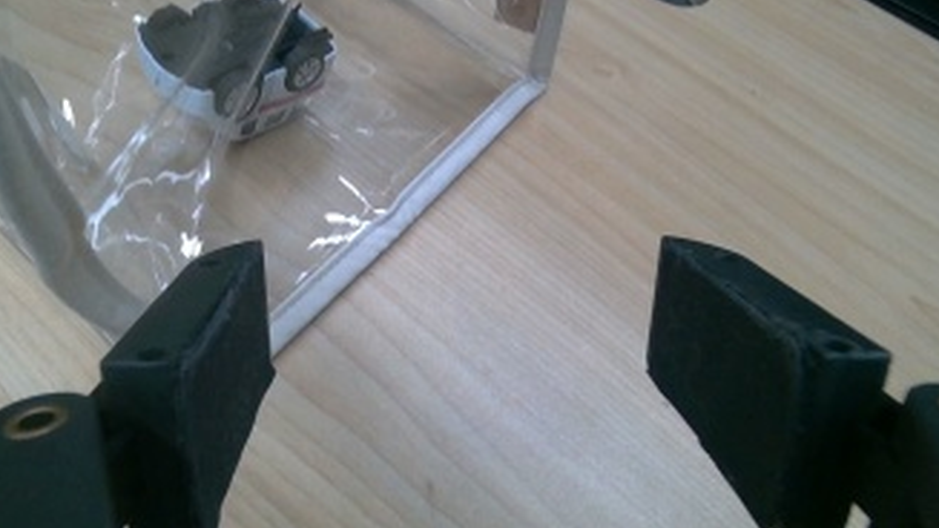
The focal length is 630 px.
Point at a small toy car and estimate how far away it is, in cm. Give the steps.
Pixel: (205, 44)
Endpoints: (175, 6), (296, 103)
Size in the image = √((296 - 175)² + (103 - 6)²) = 155 px
Physical size ≈ 4.9 cm
Distance from the camera = focal length · physical size / size in the image = 630 · 4.9 / 155 = 19.9 cm
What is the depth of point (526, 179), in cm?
24.9
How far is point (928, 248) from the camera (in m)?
0.26
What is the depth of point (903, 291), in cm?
24.9
